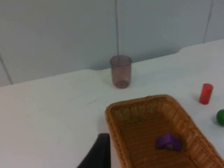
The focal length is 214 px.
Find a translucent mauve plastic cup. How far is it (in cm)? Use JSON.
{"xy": [121, 71], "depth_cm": 68.8}
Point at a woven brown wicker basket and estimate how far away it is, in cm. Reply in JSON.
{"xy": [119, 122], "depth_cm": 59.0}
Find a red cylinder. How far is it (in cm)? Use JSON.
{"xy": [206, 93], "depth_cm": 63.5}
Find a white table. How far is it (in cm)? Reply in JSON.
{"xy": [45, 112], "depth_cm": 66.0}
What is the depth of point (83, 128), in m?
0.602
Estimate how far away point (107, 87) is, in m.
0.747
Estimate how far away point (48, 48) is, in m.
0.749
